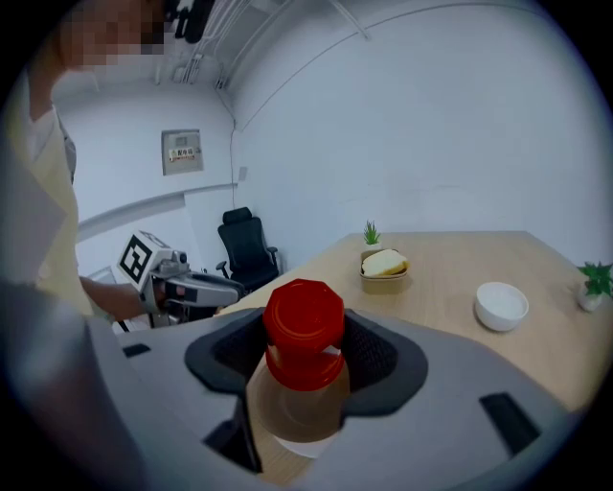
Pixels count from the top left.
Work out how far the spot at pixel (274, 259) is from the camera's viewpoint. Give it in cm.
158.7 centimetres.

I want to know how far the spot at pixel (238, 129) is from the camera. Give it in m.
About 1.534 metres from the camera.

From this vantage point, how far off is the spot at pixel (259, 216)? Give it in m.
Looks like 1.733 metres.

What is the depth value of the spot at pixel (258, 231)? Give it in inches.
Roughly 67.9 inches.

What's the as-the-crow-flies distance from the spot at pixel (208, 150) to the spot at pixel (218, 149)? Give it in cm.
Around 13.7 centimetres.

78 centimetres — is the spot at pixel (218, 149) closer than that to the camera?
no

